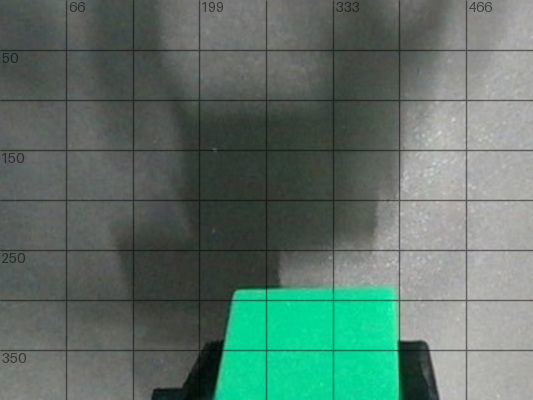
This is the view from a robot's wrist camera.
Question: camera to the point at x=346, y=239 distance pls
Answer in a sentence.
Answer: Looking through the camera, the point at x=346, y=239 is about 18 cm away.

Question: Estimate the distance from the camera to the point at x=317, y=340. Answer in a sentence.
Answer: The point at x=317, y=340 lies at roughly 14 cm from the camera.

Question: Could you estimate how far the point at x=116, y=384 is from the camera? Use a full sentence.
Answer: The distance between the camera and the point at x=116, y=384 comes out to 22 cm.

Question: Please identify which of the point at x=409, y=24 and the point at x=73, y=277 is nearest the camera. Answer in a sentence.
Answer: Between the point at x=409, y=24 and the point at x=73, y=277, the one closer to the camera is the point at x=409, y=24.

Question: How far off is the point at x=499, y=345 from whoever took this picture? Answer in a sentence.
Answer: The distance from the camera to the point at x=499, y=345 is 20 cm.

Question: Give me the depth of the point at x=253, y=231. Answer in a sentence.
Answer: As far as I can tell, the point at x=253, y=231 is 18 cm from the camera.

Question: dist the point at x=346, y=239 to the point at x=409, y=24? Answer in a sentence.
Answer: Measured in 3D, the distance from the point at x=346, y=239 to the point at x=409, y=24 is 6 cm.

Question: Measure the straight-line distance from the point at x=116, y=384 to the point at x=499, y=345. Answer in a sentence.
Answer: In the real scene, the point at x=116, y=384 and the point at x=499, y=345 are separated by 12 cm, point to point.

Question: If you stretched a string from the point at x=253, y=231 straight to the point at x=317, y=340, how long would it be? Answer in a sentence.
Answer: A string stretched from the point at x=253, y=231 to the point at x=317, y=340 would measure 5 cm.

